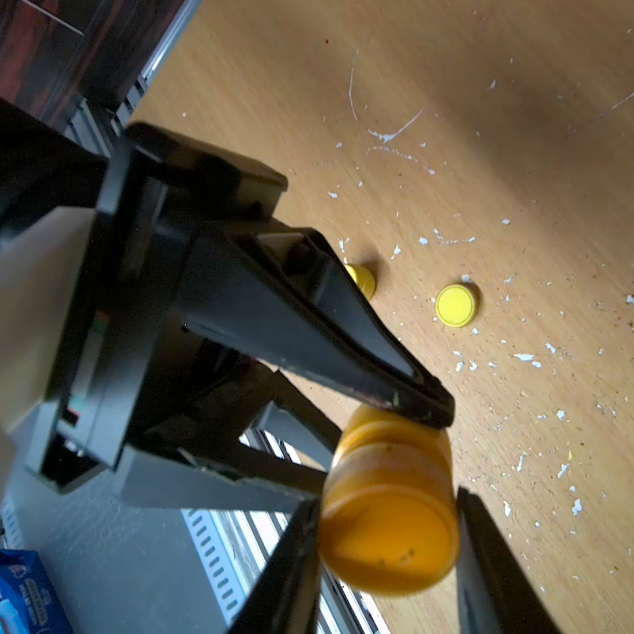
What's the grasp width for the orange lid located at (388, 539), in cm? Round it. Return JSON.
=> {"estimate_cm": 3}
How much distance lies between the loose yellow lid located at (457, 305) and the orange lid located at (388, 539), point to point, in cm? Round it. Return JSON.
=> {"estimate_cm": 24}
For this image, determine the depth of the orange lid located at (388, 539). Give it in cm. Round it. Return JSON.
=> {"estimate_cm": 8}
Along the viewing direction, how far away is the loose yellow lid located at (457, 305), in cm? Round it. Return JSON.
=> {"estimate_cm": 31}
